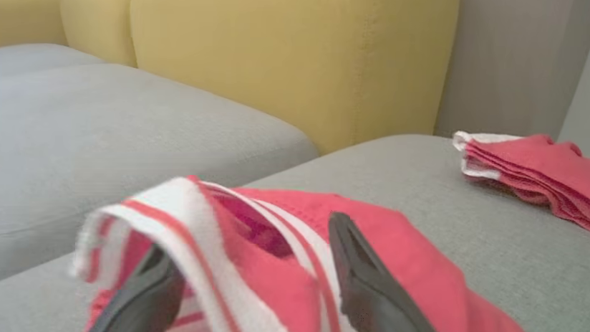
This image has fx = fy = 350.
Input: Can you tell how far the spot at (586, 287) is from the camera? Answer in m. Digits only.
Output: 0.245
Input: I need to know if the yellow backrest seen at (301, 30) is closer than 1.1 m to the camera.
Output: Yes
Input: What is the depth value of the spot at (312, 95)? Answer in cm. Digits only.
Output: 69.7
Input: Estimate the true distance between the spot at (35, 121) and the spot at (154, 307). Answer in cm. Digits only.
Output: 70.9
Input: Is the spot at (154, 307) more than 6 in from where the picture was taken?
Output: No
